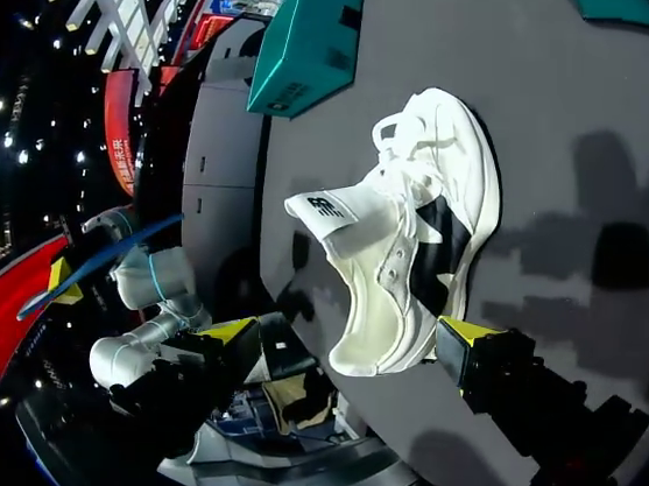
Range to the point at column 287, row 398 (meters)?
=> ~1.720 meters
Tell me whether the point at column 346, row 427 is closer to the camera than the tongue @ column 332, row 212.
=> nope
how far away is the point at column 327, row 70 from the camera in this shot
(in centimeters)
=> ~36.1 centimeters
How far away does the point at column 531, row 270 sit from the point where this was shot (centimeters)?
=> ~15.5 centimeters
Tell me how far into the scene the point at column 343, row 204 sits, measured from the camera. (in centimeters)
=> ~16.1 centimeters
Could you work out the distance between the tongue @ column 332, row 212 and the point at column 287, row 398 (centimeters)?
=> ~205.2 centimeters
